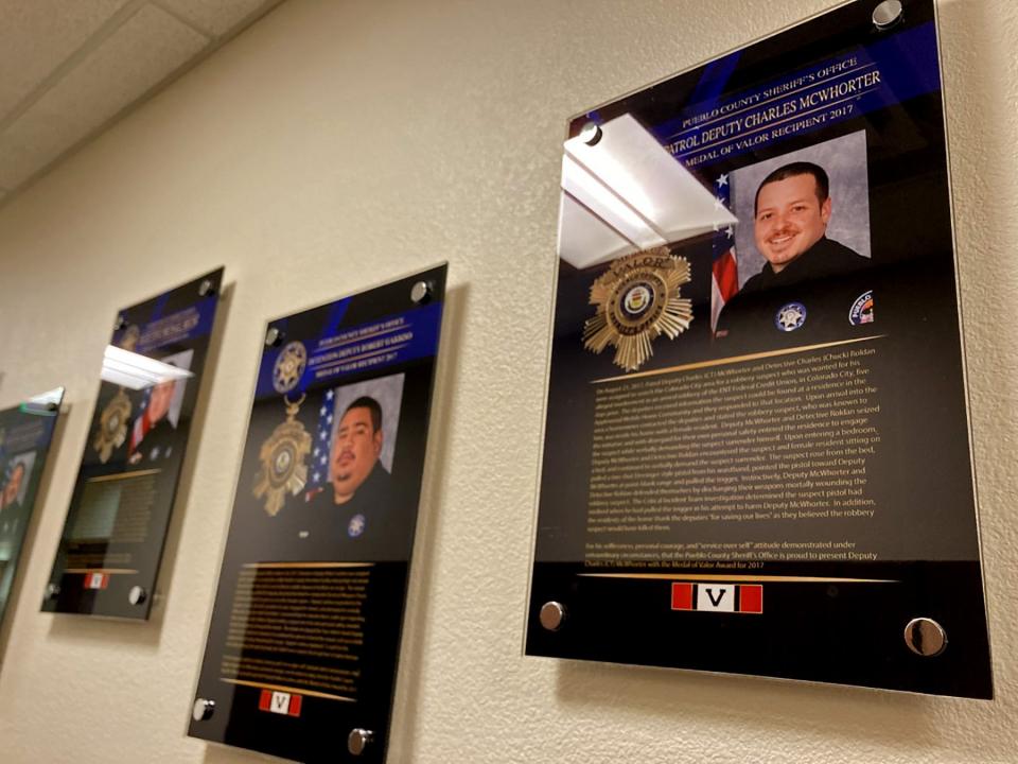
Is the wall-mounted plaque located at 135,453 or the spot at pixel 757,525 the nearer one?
In this photo, of the wall-mounted plaque located at 135,453 and the spot at pixel 757,525, the one closer to the camera is the spot at pixel 757,525.
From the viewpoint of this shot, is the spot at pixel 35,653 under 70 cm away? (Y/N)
N.
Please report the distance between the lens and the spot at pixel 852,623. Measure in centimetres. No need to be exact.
Looking through the camera, the spot at pixel 852,623 is about 92 cm away.
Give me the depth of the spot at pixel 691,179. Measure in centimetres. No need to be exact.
The spot at pixel 691,179 is at a depth of 110 cm.
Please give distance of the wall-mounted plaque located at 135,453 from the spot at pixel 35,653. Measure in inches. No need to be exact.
A straight line from the wall-mounted plaque located at 135,453 to the spot at pixel 35,653 would be 11 in long.
